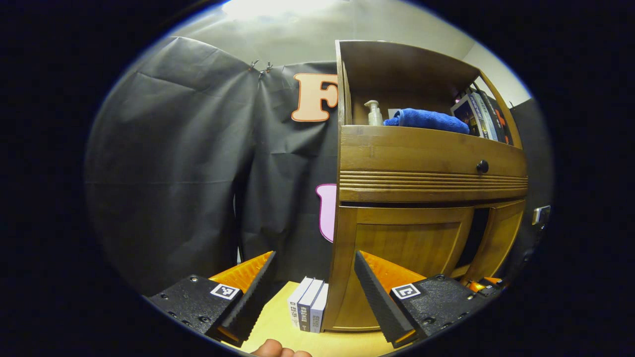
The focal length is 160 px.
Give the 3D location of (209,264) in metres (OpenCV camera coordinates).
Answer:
(-0.371, 0.324, 0.375)

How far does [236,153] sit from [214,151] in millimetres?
87

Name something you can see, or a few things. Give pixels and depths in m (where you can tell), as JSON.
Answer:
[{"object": "cabinet", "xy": [426, 163], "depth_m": 0.221}, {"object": "towel", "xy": [429, 119], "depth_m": 0.234}, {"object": "table", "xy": [278, 327]}]

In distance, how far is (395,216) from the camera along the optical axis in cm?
23.6

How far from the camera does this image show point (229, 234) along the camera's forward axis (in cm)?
47.3

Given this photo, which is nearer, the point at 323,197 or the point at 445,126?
the point at 445,126

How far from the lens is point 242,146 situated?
0.532 m

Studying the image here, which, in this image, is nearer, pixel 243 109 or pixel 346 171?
pixel 346 171

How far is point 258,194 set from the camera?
594mm

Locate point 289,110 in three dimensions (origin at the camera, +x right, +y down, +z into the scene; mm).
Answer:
(-133, -371, 663)

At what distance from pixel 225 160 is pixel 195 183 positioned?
0.139 m

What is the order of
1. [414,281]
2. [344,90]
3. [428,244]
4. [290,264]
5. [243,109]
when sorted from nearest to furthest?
[414,281] → [428,244] → [344,90] → [243,109] → [290,264]

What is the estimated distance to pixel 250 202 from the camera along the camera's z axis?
0.573m

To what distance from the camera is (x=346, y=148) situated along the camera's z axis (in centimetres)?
26.0

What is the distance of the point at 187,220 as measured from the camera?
0.336 meters

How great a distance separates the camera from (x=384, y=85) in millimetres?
526

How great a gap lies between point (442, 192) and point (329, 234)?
1.614 ft

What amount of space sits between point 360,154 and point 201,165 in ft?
1.491
